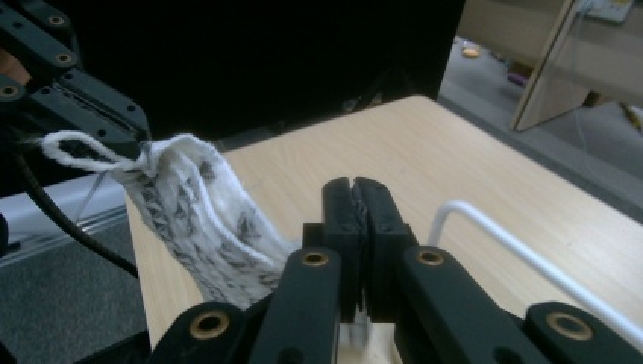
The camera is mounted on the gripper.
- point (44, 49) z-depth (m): 0.13
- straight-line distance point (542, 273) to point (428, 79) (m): 1.25
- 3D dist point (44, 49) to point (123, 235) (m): 1.19
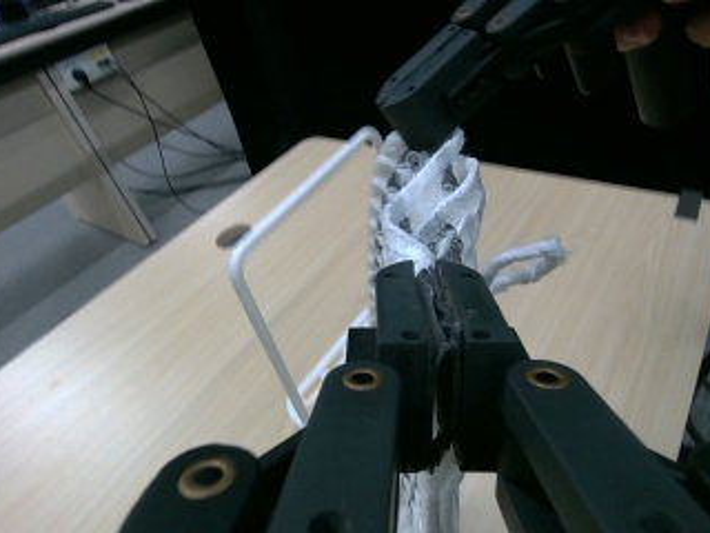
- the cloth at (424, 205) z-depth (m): 0.16
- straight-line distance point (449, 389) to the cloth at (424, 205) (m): 0.09
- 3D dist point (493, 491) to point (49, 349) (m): 0.48
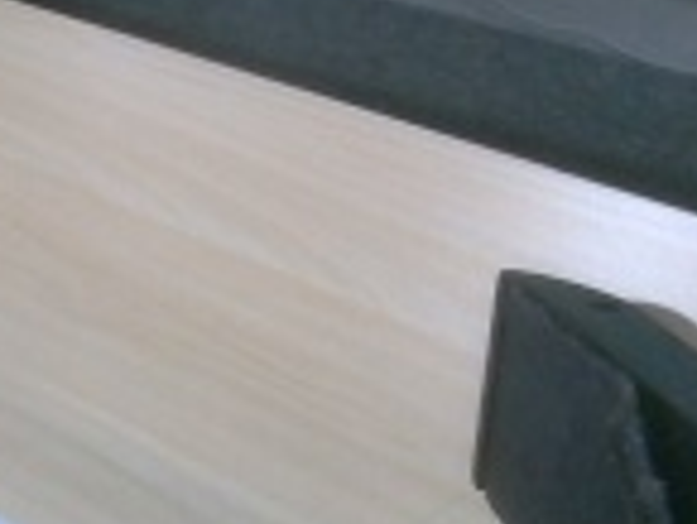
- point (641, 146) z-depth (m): 1.50
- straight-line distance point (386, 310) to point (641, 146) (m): 1.13
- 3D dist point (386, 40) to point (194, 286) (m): 1.32
